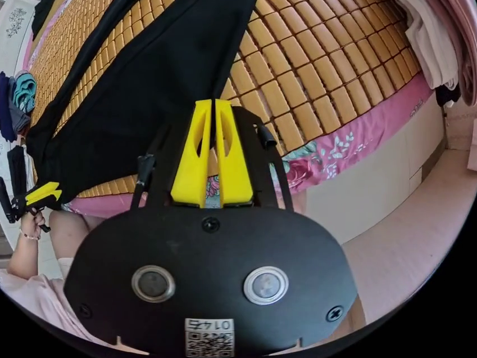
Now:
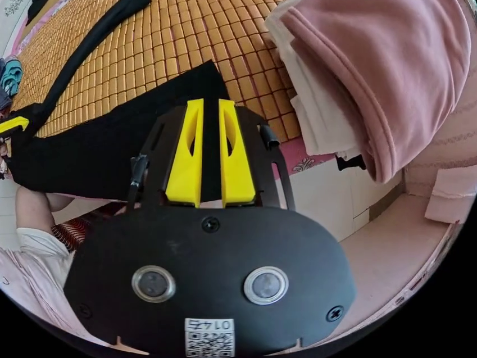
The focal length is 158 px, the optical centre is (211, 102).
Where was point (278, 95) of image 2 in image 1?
[391, 30]
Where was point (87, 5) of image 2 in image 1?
out of view
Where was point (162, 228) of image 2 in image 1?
on the gripper
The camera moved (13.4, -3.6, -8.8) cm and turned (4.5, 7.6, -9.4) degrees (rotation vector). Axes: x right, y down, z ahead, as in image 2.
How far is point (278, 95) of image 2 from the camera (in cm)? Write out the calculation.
Same point in image 1: (391, 30)
Lens distortion: too large to triangulate
Depth by eye ≈ 23.9 cm
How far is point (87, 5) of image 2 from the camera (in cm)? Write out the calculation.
Same point in image 1: out of view, so can't triangulate
Depth by eye ≈ 42.9 cm
